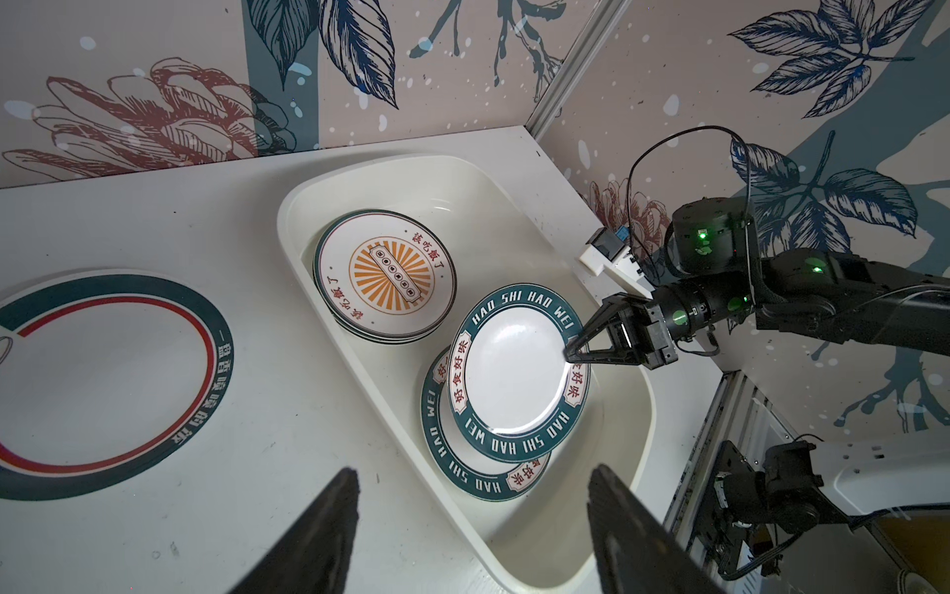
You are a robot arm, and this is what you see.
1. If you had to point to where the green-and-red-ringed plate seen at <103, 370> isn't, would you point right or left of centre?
Right.
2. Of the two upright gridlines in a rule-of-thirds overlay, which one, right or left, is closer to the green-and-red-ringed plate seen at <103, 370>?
Left.
